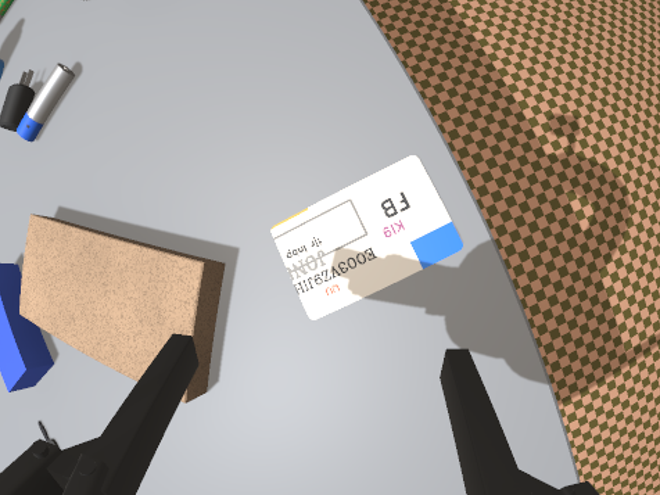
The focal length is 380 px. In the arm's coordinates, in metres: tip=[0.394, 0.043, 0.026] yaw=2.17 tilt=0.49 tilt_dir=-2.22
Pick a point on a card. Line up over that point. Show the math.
Card: at (365, 237)
Going straight down, the gripper lands at: (357, 324)
Offset right in the picture ≈ 0.003 m
Offset up in the picture ≈ 0.044 m
Picture right, in the arm's axes = (cos(yaw), sin(yaw)) = (cos(2.17), sin(2.17)) = (-0.564, 0.826)
Picture up, in the arm's axes = (-sin(yaw), cos(yaw)) = (-0.826, -0.564)
Move = offset right × picture right + offset up × picture up = 0.003 × (-0.564, 0.826) + 0.044 × (-0.826, -0.564) = (-0.038, -0.022) m
Goal = tip + move = (0.394, 0.043) + (-0.038, -0.022) = (0.356, 0.021) m
Distance to move = √((-0.038)² + (-0.022)²) = 0.044 m
Lined up to begin with (within 0.02 m)? 0.044 ≥ 0.02, so no
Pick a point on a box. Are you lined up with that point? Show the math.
Box: at (118, 296)
Going straight down, the gripper lands at: (357, 324)
Offset right in the picture ≈ -0.133 m
Offset up in the picture ≈ 0.006 m
Picture right, in the arm's axes = (cos(yaw), sin(yaw)) = (cos(2.17), sin(2.17)) = (-0.564, 0.826)
Picture up, in the arm's axes = (-sin(yaw), cos(yaw)) = (-0.826, -0.564)
Move = offset right × picture right + offset up × picture up = -0.133 × (-0.564, 0.826) + 0.006 × (-0.826, -0.564) = (0.070, -0.113) m
Goal = tip + move = (0.394, 0.043) + (0.070, -0.113) = (0.464, -0.070) m
Distance to move = √(0.070² + (-0.113)²) = 0.133 m
Lined up (within 0.02 m)? 0.133 ≥ 0.02, so no
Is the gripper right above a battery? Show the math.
Battery: at (45, 101)
Going straight down, the gripper lands at: (357, 324)
Offset right in the picture ≈ -0.264 m
Offset up in the picture ≈ 0.151 m
Picture right, in the arm's axes = (cos(yaw), sin(yaw)) = (cos(2.17), sin(2.17)) = (-0.564, 0.826)
Picture up, in the arm's axes = (-sin(yaw), cos(yaw)) = (-0.826, -0.564)
Move = offset right × picture right + offset up × picture up = -0.264 × (-0.564, 0.826) + 0.151 × (-0.826, -0.564) = (0.024, -0.303) m
Goal = tip + move = (0.394, 0.043) + (0.024, -0.303) = (0.418, -0.260) m
Distance to move = √(0.024² + (-0.303)²) = 0.304 m
Lined up (within 0.02 m)? 0.304 ≥ 0.02, so no
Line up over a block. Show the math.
Block: at (10, 329)
Going straight down, the gripper lands at: (357, 324)
Offset right in the picture ≈ -0.261 m
Offset up in the picture ≈ -0.034 m
Picture right, in the arm's axes = (cos(yaw), sin(yaw)) = (cos(2.17), sin(2.17)) = (-0.564, 0.826)
Picture up, in the arm's axes = (-sin(yaw), cos(yaw)) = (-0.826, -0.564)
Move = offset right × picture right + offset up × picture up = -0.261 × (-0.564, 0.826) + (-0.034) × (-0.826, -0.564) = (0.175, -0.196) m
Goal = tip + move = (0.394, 0.043) + (0.175, -0.196) = (0.569, -0.153) m
Distance to move = √(0.175² + (-0.196)²) = 0.263 m
Lined up to begin with (within 0.02 m)? 0.263 ≥ 0.02, so no
